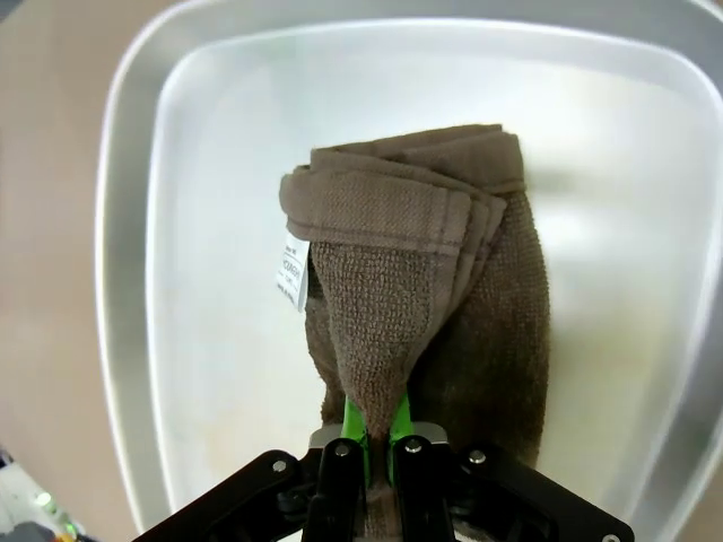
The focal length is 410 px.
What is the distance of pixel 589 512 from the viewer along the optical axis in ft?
0.22

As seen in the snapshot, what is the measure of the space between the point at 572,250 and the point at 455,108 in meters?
0.06

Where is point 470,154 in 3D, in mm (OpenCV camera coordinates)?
(35, -39, 116)

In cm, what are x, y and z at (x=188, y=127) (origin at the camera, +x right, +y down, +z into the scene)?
(-8.5, -8.1, 19.1)

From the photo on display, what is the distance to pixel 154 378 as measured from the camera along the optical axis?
0.698 ft

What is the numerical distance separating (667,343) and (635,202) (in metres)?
0.05

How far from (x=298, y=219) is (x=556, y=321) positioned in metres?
0.09

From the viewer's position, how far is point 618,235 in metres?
0.12

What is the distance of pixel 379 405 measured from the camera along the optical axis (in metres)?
0.11

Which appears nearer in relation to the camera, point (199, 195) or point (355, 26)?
point (355, 26)

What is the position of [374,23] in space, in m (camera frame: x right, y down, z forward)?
(0.008, -0.102, 0.139)

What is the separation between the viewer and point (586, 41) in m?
0.11

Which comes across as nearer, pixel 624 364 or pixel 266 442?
pixel 624 364

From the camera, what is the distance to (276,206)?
17.7 cm

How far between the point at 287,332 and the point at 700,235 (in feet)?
0.57

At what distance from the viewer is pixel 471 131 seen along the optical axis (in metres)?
0.12

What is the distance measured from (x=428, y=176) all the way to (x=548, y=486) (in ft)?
0.29

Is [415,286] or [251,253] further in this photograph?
[251,253]

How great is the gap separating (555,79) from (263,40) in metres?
0.13

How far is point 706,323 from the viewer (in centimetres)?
10.4

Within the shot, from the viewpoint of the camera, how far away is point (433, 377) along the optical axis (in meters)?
0.13
